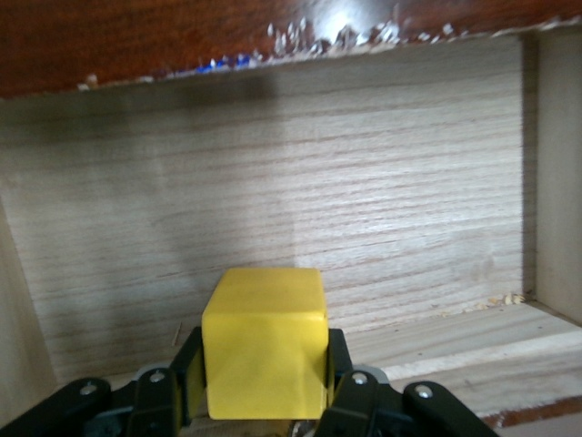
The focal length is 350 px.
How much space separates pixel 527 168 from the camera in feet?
0.699

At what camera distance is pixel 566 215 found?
200mm

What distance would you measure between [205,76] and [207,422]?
0.178 metres

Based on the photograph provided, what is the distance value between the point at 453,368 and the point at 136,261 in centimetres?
18.2

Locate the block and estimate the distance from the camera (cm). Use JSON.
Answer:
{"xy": [265, 341], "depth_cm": 13.9}

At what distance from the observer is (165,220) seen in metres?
0.194

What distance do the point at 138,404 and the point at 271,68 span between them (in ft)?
0.531

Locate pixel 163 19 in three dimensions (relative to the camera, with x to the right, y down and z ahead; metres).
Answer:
(-0.039, -0.060, 0.104)

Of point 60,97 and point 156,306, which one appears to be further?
point 156,306

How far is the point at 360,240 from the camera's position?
0.686 feet

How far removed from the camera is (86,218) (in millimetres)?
189

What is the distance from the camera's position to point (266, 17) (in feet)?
0.350

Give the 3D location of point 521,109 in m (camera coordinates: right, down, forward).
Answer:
(0.135, -0.065, 0.206)

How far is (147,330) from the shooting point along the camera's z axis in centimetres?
20.4

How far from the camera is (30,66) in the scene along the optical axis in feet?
0.338

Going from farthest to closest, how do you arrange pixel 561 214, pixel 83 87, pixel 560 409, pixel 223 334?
pixel 561 214 → pixel 560 409 → pixel 223 334 → pixel 83 87

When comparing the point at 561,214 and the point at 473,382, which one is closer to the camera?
the point at 473,382

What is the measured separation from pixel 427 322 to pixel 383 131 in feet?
0.399
